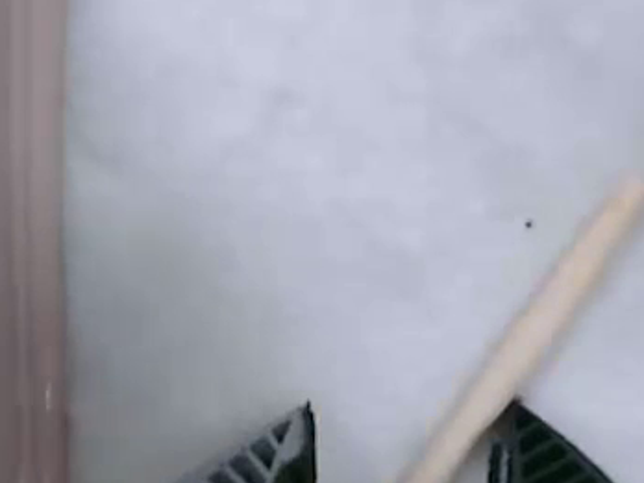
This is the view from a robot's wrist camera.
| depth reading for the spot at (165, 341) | 14 centimetres. |
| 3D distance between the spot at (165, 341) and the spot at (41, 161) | 3 centimetres. |
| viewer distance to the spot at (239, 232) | 13 centimetres. |
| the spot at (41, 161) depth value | 13 centimetres. |
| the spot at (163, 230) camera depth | 13 centimetres. |
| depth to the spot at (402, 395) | 13 centimetres. |
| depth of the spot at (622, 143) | 11 centimetres. |
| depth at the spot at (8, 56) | 12 centimetres. |
